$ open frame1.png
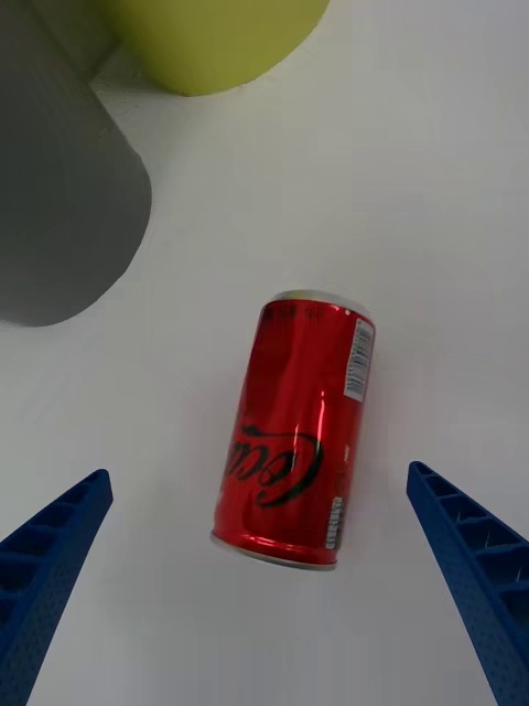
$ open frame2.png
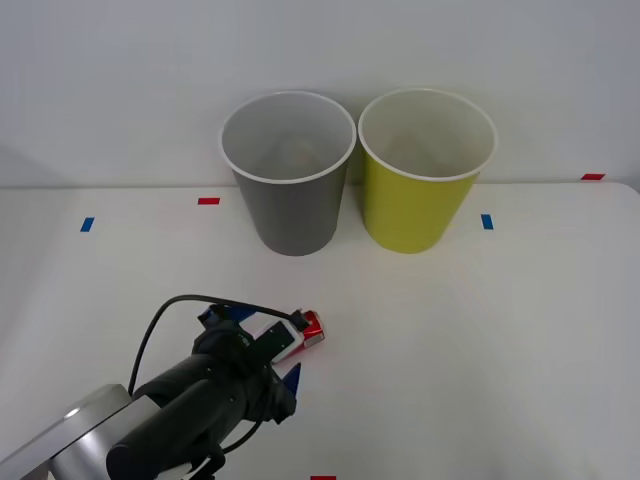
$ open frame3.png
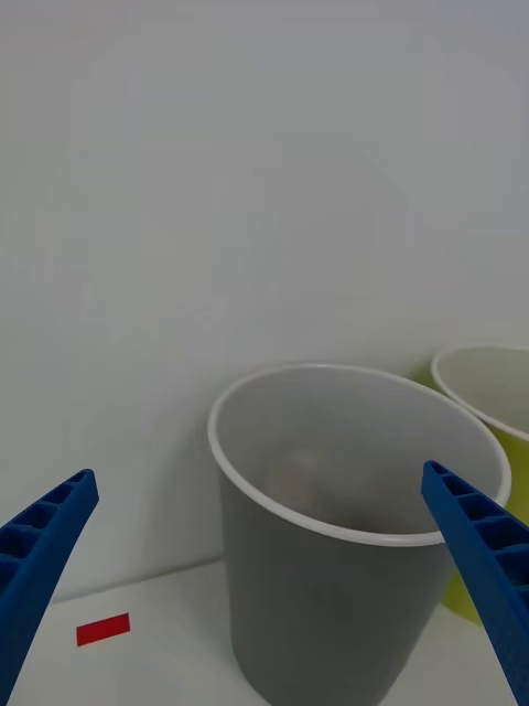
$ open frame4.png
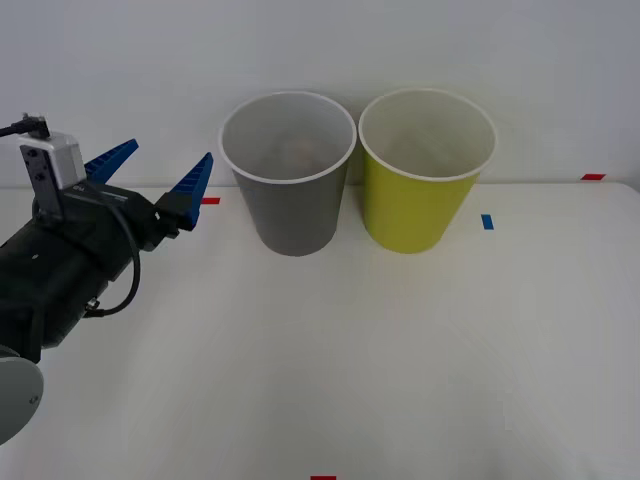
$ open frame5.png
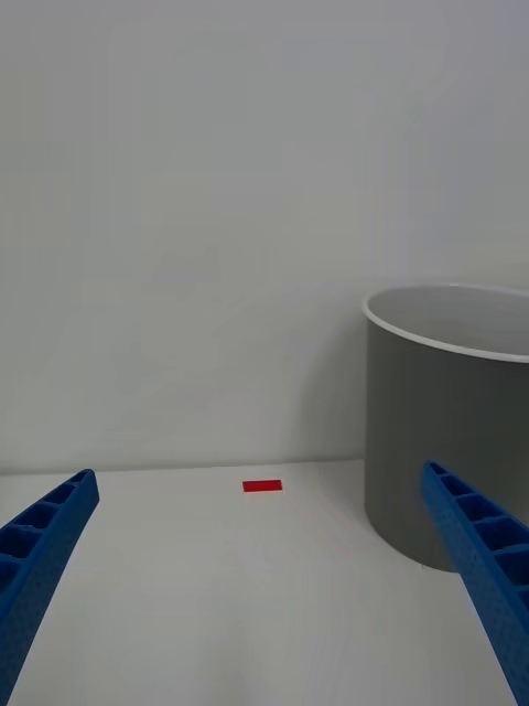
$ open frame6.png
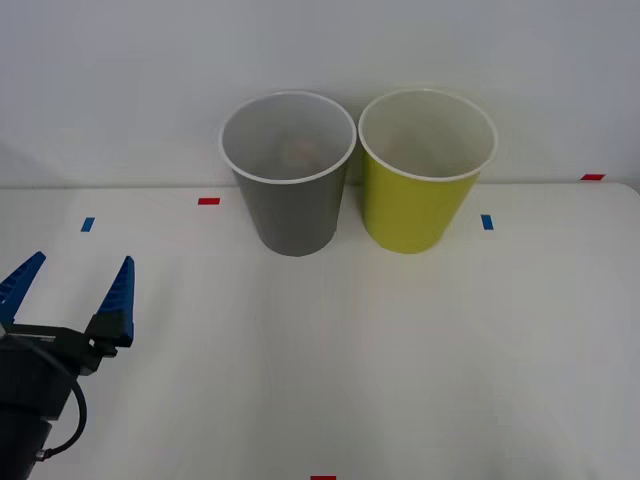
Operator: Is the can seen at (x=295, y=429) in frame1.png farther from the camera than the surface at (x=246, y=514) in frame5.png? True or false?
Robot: False.
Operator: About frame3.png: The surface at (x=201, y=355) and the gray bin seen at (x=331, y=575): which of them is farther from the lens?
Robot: surface at (x=201, y=355)
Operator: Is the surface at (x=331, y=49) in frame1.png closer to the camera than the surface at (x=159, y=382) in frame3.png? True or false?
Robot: True.
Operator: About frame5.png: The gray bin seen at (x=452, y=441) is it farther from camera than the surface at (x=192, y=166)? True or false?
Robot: False.
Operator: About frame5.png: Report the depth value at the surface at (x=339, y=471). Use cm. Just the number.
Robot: 53.5
